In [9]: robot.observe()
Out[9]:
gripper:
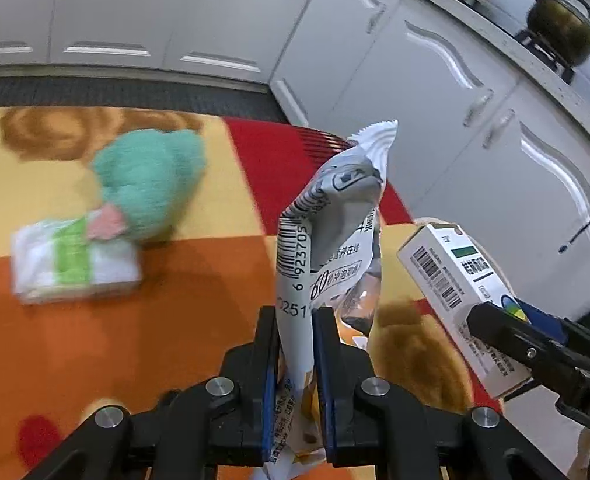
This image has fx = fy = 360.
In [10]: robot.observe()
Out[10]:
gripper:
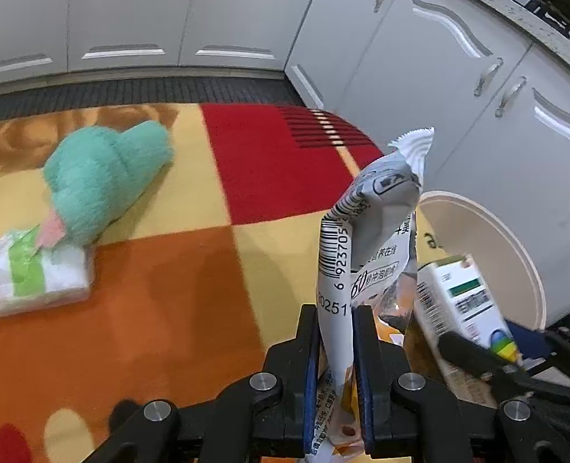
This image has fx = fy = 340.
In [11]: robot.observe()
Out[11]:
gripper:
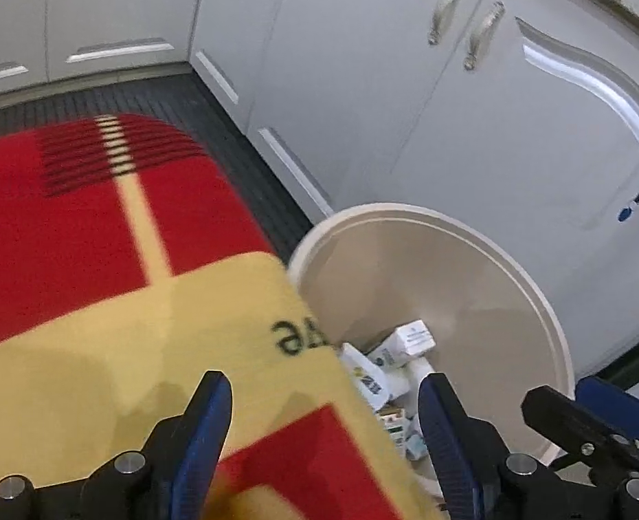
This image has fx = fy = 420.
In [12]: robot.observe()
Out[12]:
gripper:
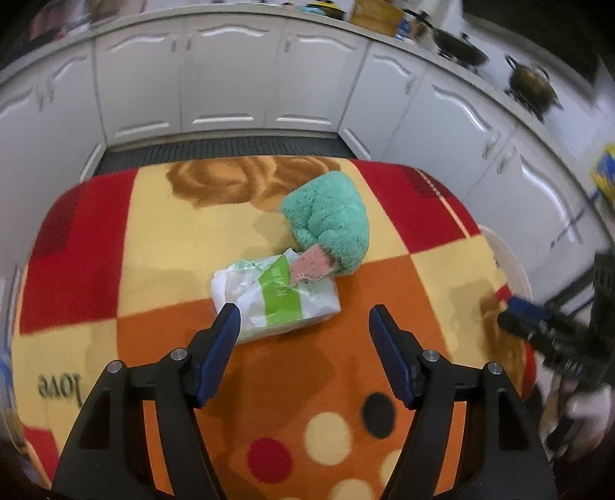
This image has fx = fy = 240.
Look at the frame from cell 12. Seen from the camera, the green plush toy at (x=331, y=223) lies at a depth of 6 in.
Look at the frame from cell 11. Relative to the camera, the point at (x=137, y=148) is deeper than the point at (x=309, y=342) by 2 in.
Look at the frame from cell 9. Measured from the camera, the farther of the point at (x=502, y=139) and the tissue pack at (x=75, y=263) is the point at (x=502, y=139).
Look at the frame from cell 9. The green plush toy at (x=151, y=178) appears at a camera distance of 7 in.
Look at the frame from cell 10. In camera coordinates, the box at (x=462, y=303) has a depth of 7 in.
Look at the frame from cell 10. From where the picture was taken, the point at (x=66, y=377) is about 6 in away.
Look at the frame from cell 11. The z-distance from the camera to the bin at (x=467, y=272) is 16 in.
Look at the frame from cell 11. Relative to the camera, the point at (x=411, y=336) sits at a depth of 18 in.
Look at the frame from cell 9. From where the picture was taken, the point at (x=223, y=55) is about 50 in away.
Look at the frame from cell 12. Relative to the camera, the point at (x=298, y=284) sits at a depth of 6 in.
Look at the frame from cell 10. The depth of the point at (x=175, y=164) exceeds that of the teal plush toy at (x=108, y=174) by 4 in.
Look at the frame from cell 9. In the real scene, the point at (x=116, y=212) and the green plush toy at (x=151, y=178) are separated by 1 in, point to point.
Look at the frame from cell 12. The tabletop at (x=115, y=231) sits 6 in from the camera.
